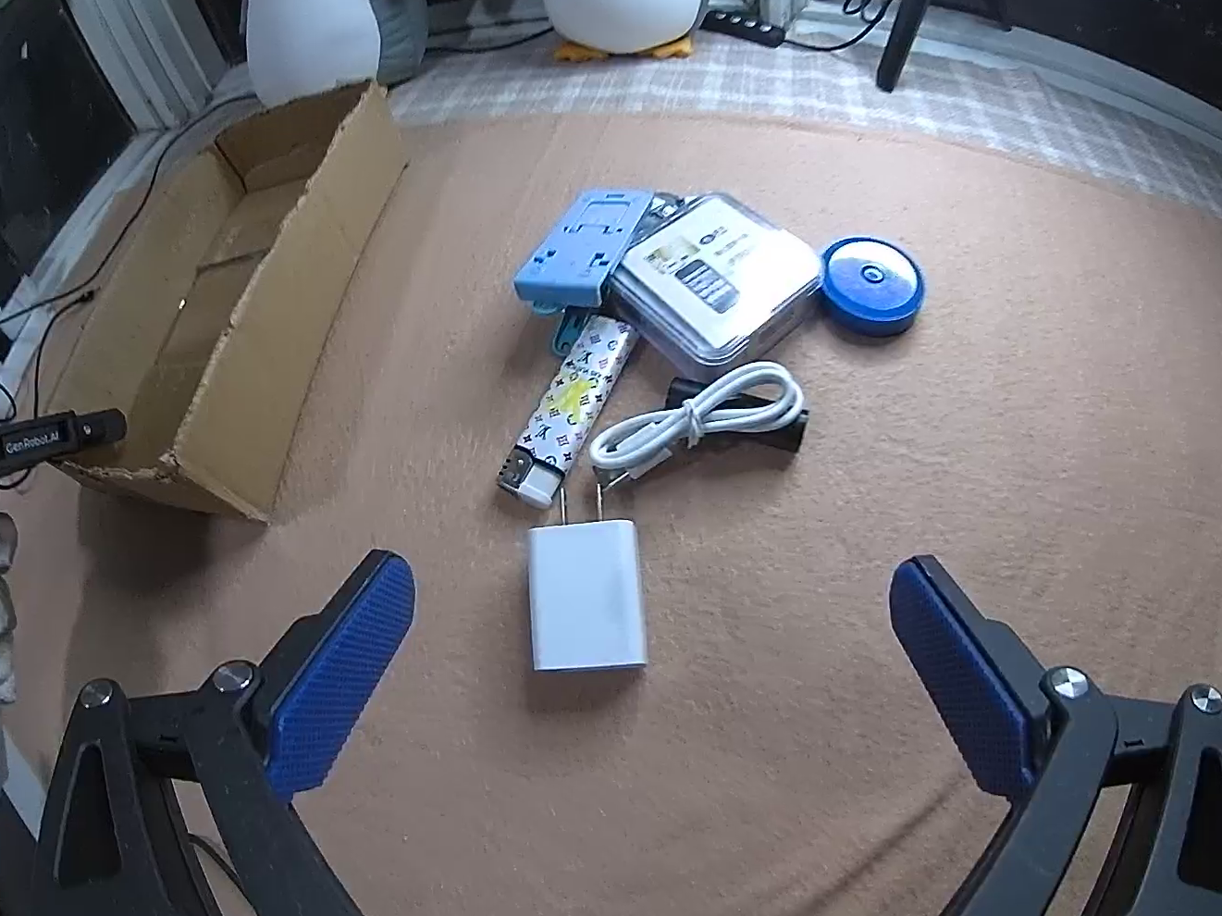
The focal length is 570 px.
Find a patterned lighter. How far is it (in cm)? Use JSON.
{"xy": [571, 403], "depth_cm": 21.5}
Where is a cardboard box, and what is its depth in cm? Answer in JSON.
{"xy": [296, 306], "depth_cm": 22.6}
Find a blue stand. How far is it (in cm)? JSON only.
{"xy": [583, 251], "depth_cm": 22.5}
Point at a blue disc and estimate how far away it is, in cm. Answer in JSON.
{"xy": [874, 285], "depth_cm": 22.8}
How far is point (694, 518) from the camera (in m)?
0.199
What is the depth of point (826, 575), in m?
0.184
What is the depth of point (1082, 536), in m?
0.175
